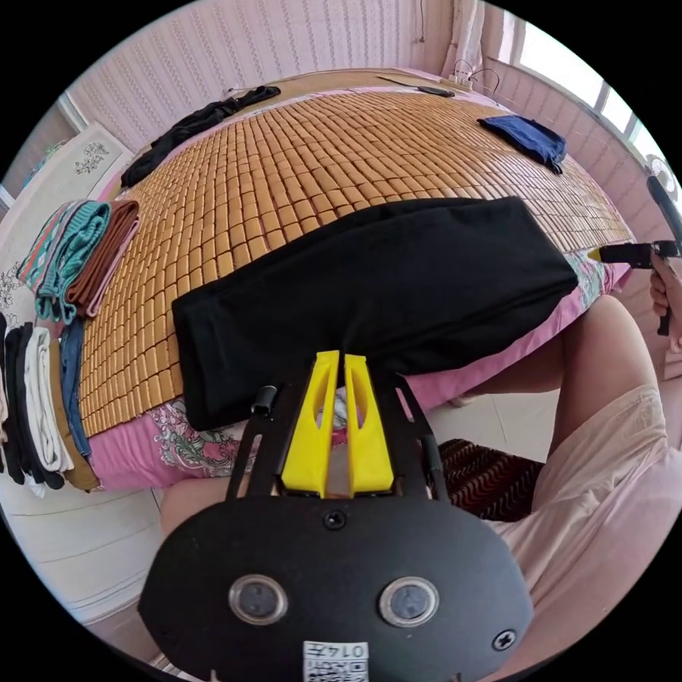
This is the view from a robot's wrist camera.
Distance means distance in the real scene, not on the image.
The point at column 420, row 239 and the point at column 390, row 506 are 251mm apart.
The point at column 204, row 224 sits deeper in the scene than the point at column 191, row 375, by 82mm.
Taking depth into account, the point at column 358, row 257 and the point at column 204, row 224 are 291mm apart.
